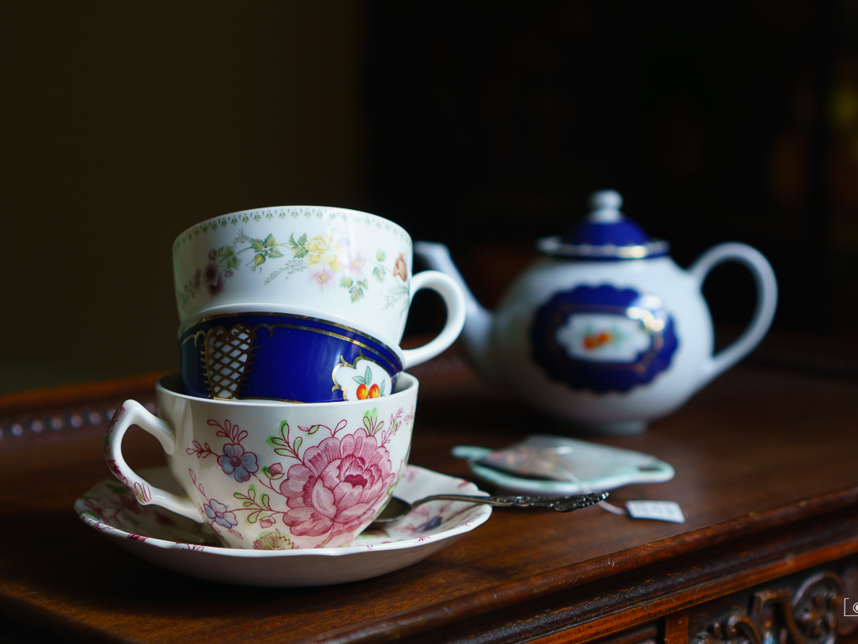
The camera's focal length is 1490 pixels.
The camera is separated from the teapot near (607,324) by 29 inches.
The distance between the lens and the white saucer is 20 inches.
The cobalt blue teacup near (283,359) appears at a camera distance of 21 inches.
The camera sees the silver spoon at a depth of 23 inches.
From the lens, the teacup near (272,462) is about 20 inches away.
